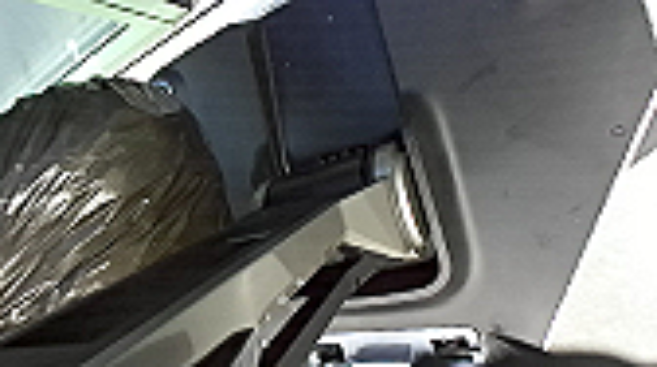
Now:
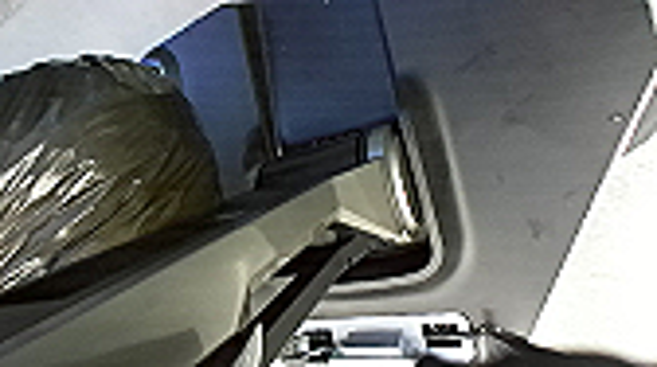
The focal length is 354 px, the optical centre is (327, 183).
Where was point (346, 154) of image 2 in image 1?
[351, 172]
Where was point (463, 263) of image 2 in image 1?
[471, 279]
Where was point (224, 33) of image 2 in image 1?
[231, 52]
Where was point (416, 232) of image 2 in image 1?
[424, 250]
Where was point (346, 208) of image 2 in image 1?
[354, 232]
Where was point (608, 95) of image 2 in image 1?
[611, 110]
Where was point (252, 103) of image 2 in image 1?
[259, 121]
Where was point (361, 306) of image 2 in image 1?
[371, 321]
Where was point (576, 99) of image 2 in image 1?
[580, 114]
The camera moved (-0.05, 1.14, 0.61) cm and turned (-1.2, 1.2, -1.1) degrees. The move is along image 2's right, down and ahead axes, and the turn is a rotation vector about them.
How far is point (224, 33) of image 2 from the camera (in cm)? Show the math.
Same point in image 1: (231, 52)
Lens distortion: small
With the camera's turn undone = (231, 52) rotated by (1.2, -1.2, 1.1) degrees = (225, 41)
Shift in y = 41 - 33 = 8 px, too small to triangulate
Depth ~ 51.7 cm
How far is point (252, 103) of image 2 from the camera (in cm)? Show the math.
Same point in image 1: (259, 121)
Lens distortion: small
With the camera's turn undone = (259, 121) rotated by (1.2, -1.2, 1.1) degrees = (252, 112)
Shift in y = 112 - 103 = 9 px, too small to triangulate
Depth ~ 51.2 cm
